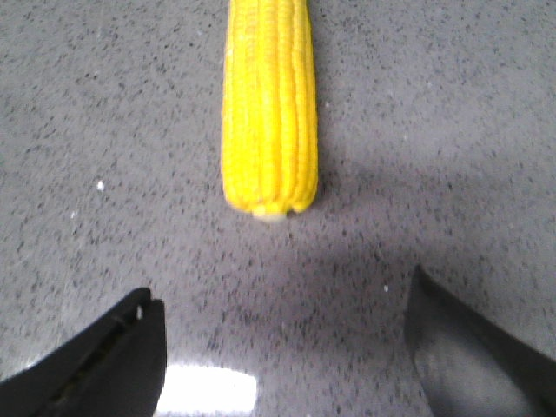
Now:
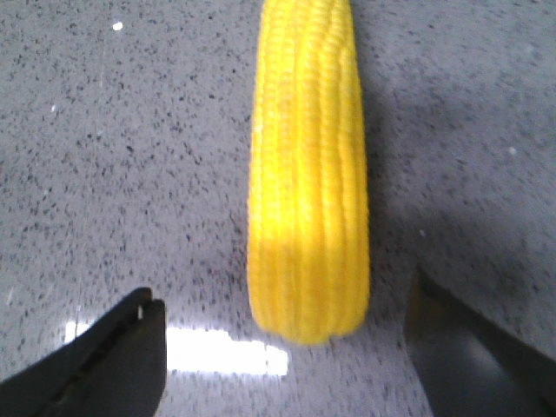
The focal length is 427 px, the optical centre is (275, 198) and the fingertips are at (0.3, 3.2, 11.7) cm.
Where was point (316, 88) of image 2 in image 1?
[275, 17]
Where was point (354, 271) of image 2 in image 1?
[305, 150]
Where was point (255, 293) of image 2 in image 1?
[229, 172]
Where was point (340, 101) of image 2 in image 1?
[294, 28]
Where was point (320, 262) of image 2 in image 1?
[278, 140]
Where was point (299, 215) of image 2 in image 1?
[262, 107]
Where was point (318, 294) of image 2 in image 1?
[277, 163]
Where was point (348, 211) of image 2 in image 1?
[300, 108]
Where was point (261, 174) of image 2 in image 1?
[232, 83]
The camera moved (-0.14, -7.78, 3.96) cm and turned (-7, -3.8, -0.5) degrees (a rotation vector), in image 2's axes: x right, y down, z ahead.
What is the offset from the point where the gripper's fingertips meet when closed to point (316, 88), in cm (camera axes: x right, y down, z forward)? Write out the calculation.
Match in image 1: (275, 17)
Lens distortion: small
Corrected for the turn = (275, 17) rotated by (7, 3.8, 0.5) degrees = (306, -49)
Shift in y = -49 - 88 = -137 px
Pixels from centre = -49 - 198 = -247 px
Depth = (focal length * move down - pixels from centre * move ahead) / shift = (427 * (-7.78) - (-247) * 3.96) / (-137) = (-3322.06 - (-978.12)) / (-137) = -2343.94 / (-137) = 17.1 cm
Right of the camera = (x - centre x) * depth / focal length = (316 - 275) * 17.1 / 427 = 1.6 cm
Down from the camera = (y - centre y) * depth / focal length = (88 - 198) * 17.1 / 427 = -4.4 cm
From the fingertips = (right, down, depth) - fingertips = (1.6, -4.4, 17.1) - (0.3, 3.2, 11.7) = (1.3, -7.6, 5.4) cm
Would the fingertips close on that exact spot? no
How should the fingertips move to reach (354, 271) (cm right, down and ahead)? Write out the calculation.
Match in image 1: (305, 150)
Lens distortion: small
Corrected for the turn = (305, 150) rotated by (7, 3.8, 0.5) degrees = (335, 96)
Shift in y = 96 - 271 = -175 px
Pixels from centre = 96 - 198 = -102 px
Depth = (focal length * move down - pixels from centre * move ahead) / shift = (427 * (-7.78) - (-102) * 3.96) / (-175) = (-3322.06 - (-403.92)) / (-175) = -2918.14 / (-175) = 16.7 cm
Right of the camera = (x - centre x) * depth / focal length = (354 - 275) * 16.7 / 427 = 3.1 cm
Down from the camera = (y - centre y) * depth / focal length = (271 - 198) * 16.7 / 427 = 2.9 cm
From the fingertips = (right, down, depth) - fingertips = (3.1, 2.9, 16.7) - (0.3, 3.2, 11.7) = (2.8, -0.3, 5.0) cm
Would the fingertips close on that exact spot? no
